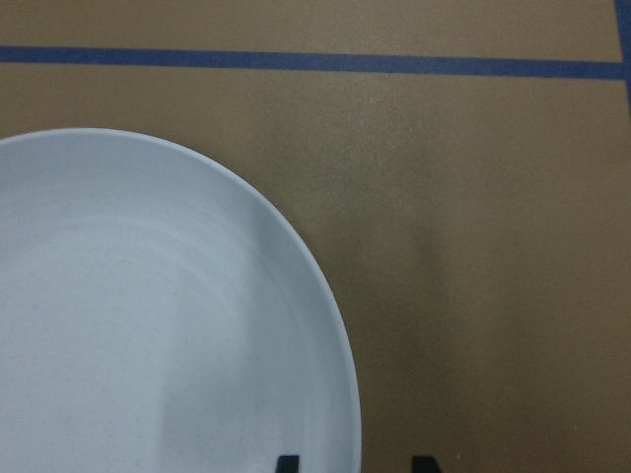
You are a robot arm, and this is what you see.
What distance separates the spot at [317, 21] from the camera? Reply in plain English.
In camera coordinates, the spot at [317, 21] has a depth of 9.2 in.
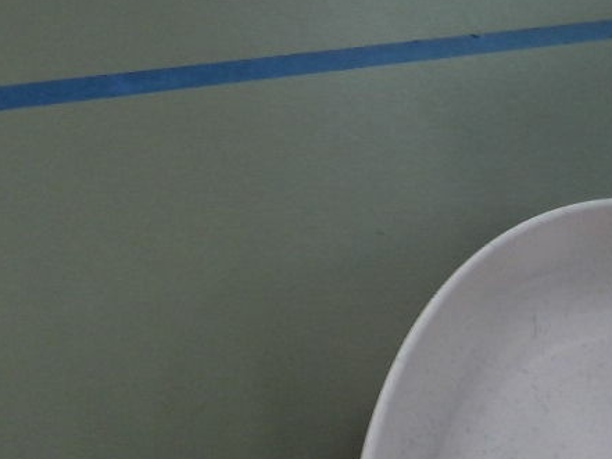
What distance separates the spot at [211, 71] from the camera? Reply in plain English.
In camera coordinates, the spot at [211, 71] has a depth of 9.7 in.
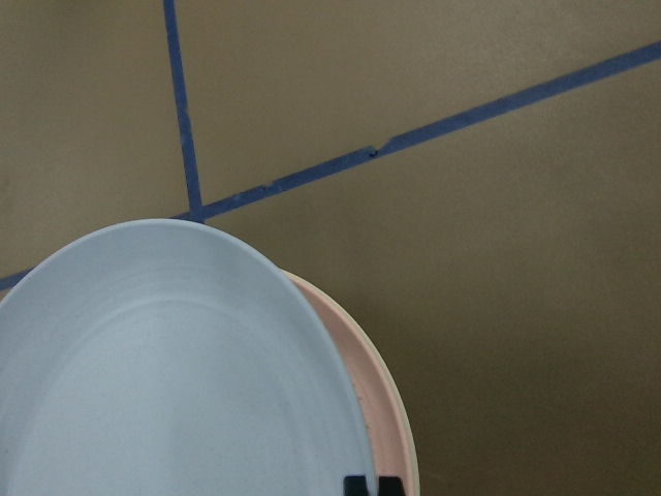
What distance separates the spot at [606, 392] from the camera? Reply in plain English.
In camera coordinates, the spot at [606, 392] has a depth of 8.8 in.
